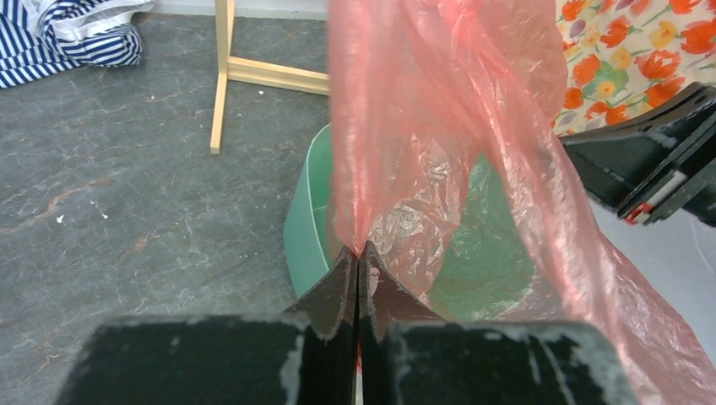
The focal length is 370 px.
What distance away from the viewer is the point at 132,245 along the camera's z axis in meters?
0.471

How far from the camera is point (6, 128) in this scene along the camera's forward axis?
462 mm

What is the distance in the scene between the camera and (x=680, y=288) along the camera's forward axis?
26.81 inches

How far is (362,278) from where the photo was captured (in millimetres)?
104

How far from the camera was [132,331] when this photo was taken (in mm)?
32

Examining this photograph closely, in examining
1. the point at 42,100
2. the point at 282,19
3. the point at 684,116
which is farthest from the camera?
the point at 282,19

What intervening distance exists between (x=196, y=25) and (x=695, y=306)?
1009 mm

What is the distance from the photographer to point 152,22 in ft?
1.863

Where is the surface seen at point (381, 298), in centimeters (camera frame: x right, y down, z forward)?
(0.4, 2.3, 8.7)

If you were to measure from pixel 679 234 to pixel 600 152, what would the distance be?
0.560 meters

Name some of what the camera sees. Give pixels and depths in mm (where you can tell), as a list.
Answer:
- blue-and-white striped cloth (63, 38): 446 mm
- bin (306, 219)

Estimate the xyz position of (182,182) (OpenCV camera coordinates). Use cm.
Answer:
(-25.6, -3.0, 51.4)

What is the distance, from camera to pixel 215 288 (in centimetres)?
48.9

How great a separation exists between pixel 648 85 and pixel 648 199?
285 millimetres

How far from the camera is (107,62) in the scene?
0.483 metres

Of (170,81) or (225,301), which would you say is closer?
(225,301)

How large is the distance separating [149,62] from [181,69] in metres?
0.045

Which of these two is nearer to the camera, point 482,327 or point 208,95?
point 482,327
